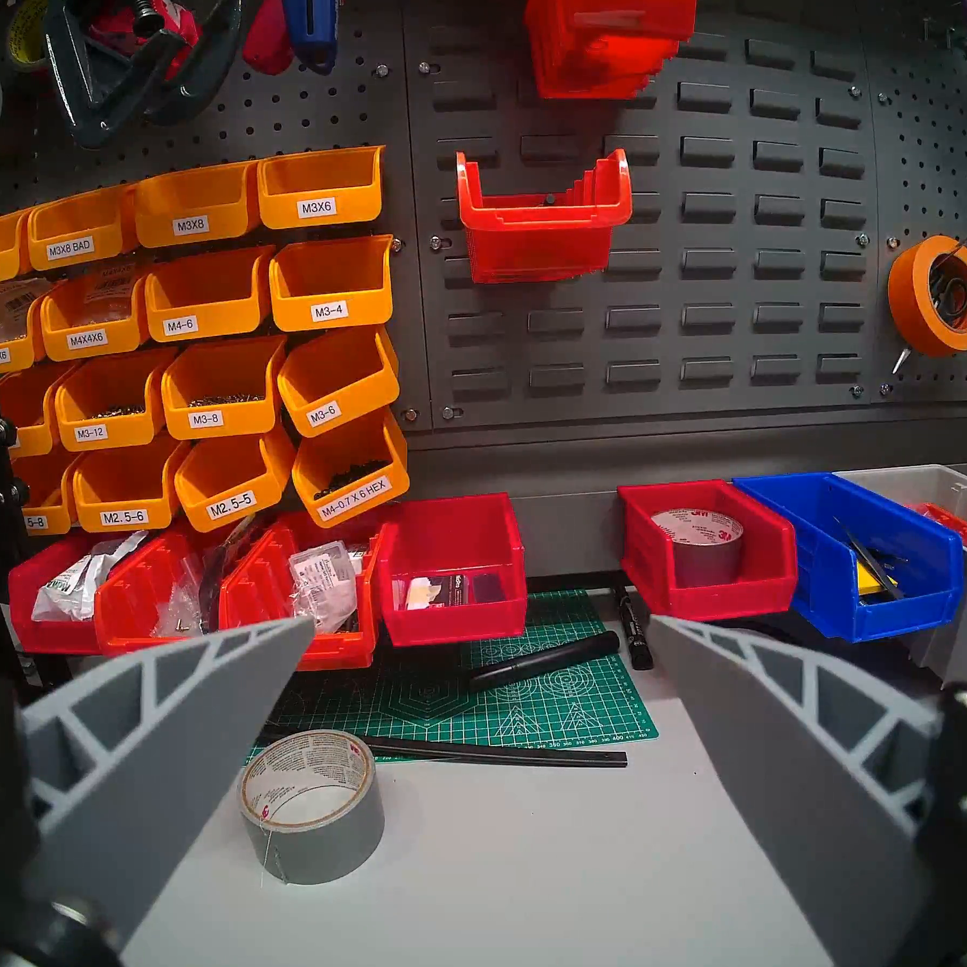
[request] I'm curious how wide the tape roll at pixel (309,791) is. Reply in plain English.
[reply] To grasp the tape roll at pixel (309,791), the gripper must open about 8.1 cm.
[request] Distance of the tape roll at pixel (309,791) from the lens? Reply in plain English.
[reply] Relative to the camera, the tape roll at pixel (309,791) sits at a depth of 34.8 cm.
